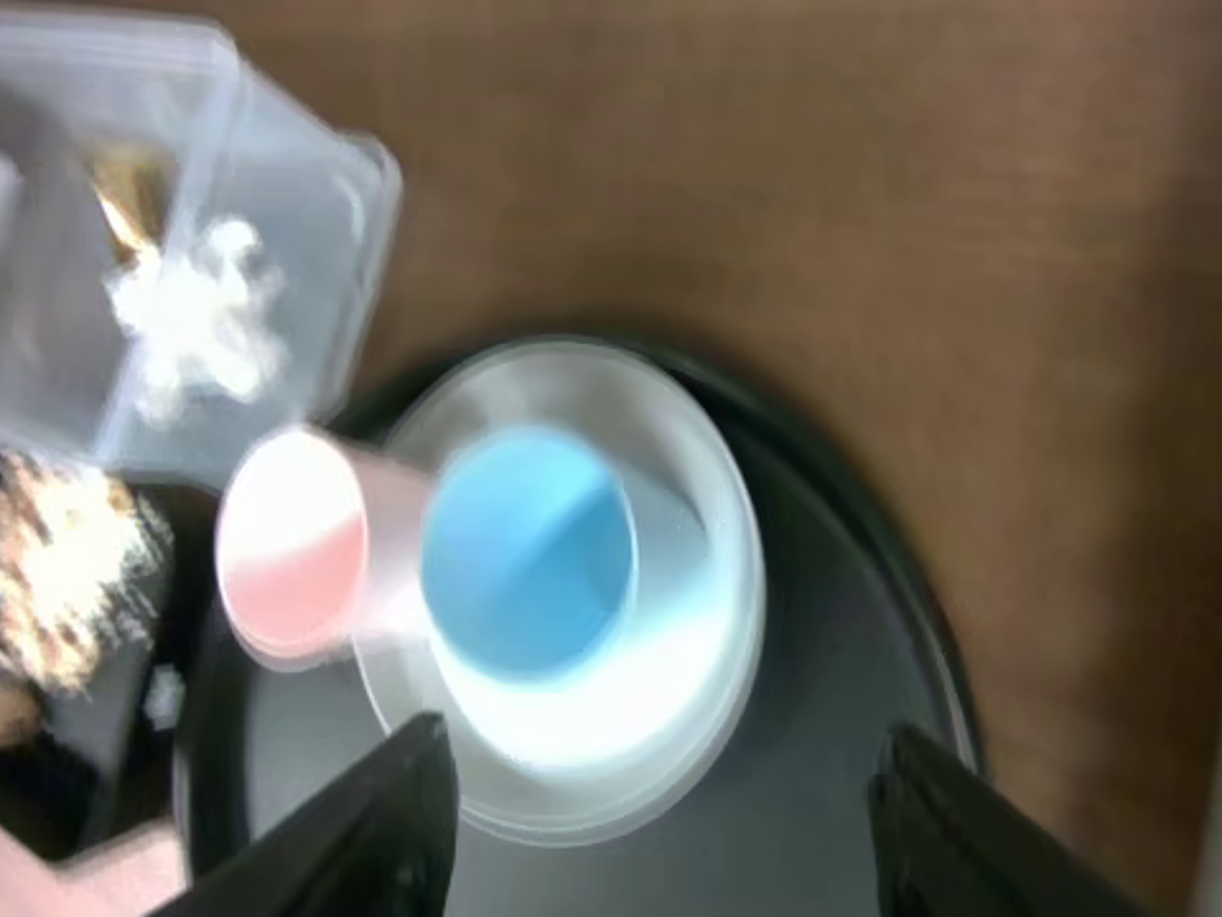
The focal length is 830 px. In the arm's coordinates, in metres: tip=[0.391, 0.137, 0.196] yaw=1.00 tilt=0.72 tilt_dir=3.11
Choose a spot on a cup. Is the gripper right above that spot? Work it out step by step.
Cup: pixel (322, 500)
Where the gripper would land: (911, 657)
Gap right in the picture ≈ -0.195 m
Gap up in the picture ≈ 0.053 m
Picture right, in the arm's axes = (cos(yaw), sin(yaw)) = (cos(1.00), sin(1.00)) = (0.540, 0.841)
Picture up, in the arm's axes = (-sin(yaw), cos(yaw)) = (-0.841, 0.540)
Move = gap right · picture right + gap up · picture up = -0.195 · (0.540, 0.841) + 0.053 · (-0.841, 0.540) = (-0.150, -0.135) m
Goal = tip + move = (0.391, 0.137) + (-0.150, -0.135) = (0.241, 0.002) m
Length of the move = √((-0.150)² + (-0.135)²) = 0.202 m
Lined up (within 0.02 m)? 0.202 ≥ 0.02, so no
